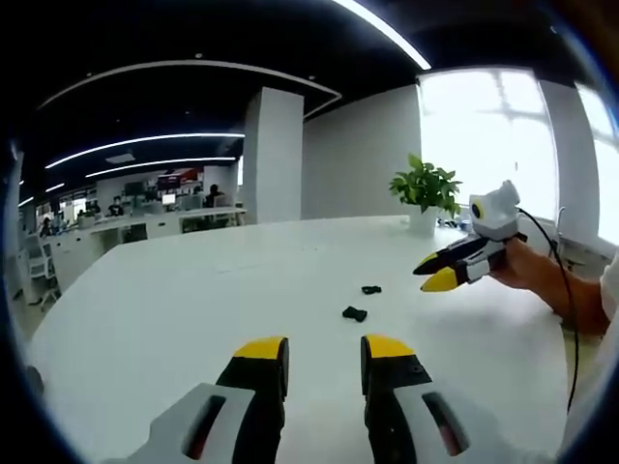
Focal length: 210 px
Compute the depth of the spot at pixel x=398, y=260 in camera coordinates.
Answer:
Looks like 48.0 centimeters.
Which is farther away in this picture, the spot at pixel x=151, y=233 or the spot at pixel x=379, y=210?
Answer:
Probably the spot at pixel x=379, y=210.
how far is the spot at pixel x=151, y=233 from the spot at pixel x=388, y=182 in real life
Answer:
Looks like 292.5 centimeters.
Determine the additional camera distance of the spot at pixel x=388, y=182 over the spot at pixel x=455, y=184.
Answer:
Close to 177.7 centimeters.
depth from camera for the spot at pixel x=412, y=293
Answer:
31.3 centimeters or so.
